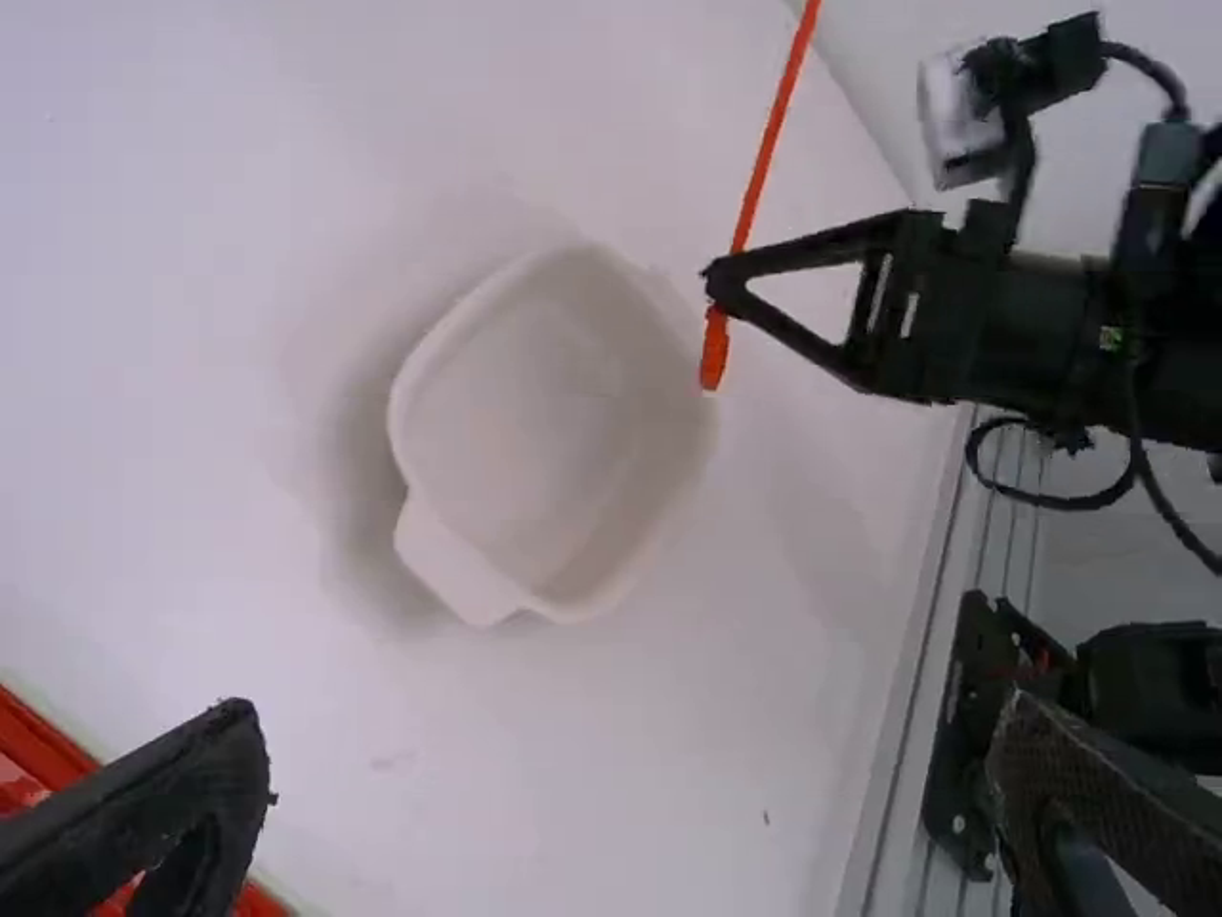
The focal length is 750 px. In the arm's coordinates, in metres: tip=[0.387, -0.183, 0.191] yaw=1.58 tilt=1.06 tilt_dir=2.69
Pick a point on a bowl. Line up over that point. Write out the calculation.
Bowl: pixel (545, 440)
Going straight down, the gripper lands at: (228, 783)
Error right in the picture: about 0.119 m
Error up in the picture: about 0.169 m
Picture right, in the arm's axes = (cos(yaw), sin(yaw)) = (cos(1.58), sin(1.58)) = (-0.009, 1.000)
Picture up, in the arm's axes = (-sin(yaw), cos(yaw)) = (-1.000, -0.009)
Move = error right * picture right + error up * picture up = 0.119 * (-0.009, 1.000) + 0.169 * (-1.000, -0.009) = (-0.170, 0.117) m
New position = tip + move = (0.387, -0.183) + (-0.170, 0.117) = (0.217, -0.066) m
Length of the move = sqrt((-0.170)^2 + 0.117^2) = 0.206 m
Already lined up (within 0.02 m)? 0.206 >= 0.02, so no
